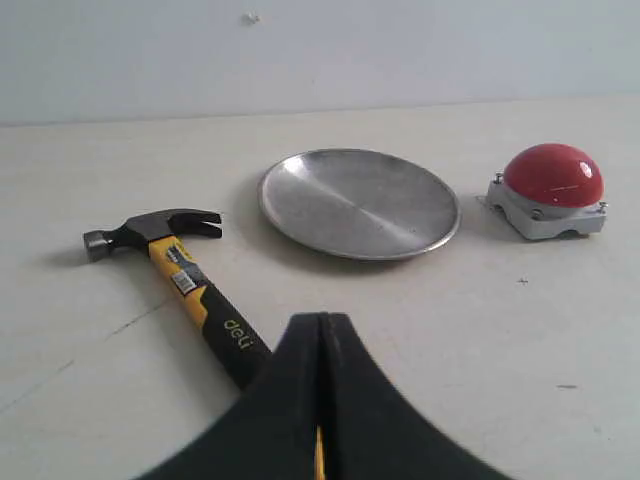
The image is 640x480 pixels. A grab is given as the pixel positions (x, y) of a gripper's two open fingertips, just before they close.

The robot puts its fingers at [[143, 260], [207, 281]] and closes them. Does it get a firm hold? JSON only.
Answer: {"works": false, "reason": "too_narrow"}

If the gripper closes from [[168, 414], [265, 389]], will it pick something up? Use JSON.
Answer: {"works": false, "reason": "slips"}

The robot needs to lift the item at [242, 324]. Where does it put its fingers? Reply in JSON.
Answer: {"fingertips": [[156, 301], [230, 287]]}

